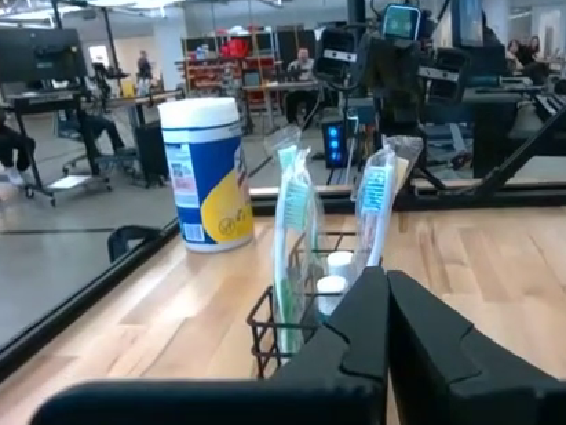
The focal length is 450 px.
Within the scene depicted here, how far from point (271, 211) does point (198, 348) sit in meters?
0.366

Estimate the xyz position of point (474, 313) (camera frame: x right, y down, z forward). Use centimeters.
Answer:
(19.6, 10.4, 43.5)

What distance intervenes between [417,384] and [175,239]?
0.678 metres

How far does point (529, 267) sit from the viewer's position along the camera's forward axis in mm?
507

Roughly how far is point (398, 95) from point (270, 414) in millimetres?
529

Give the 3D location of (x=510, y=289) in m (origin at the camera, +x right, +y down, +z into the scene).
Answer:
(0.253, 0.086, 0.467)

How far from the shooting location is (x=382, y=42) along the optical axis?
1.564ft

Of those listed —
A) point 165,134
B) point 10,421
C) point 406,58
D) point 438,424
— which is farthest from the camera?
point 165,134

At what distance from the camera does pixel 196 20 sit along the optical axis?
4.635 m

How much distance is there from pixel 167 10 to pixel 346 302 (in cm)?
510.8

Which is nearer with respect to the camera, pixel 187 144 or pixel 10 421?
pixel 10 421

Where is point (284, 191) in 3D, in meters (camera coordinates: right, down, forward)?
(0.002, -0.012, 0.253)

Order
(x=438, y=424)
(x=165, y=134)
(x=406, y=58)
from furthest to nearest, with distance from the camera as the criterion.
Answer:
1. (x=165, y=134)
2. (x=406, y=58)
3. (x=438, y=424)

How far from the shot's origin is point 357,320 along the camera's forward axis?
0.076m

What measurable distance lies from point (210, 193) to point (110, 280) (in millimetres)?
166

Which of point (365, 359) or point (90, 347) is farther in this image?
point (90, 347)

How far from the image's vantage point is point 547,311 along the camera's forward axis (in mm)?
420

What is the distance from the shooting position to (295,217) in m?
0.252

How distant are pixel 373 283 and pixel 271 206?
69.0 centimetres

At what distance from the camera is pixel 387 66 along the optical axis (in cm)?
49.9

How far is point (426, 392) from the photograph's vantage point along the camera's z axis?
0.068 metres

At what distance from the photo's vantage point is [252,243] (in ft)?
2.222
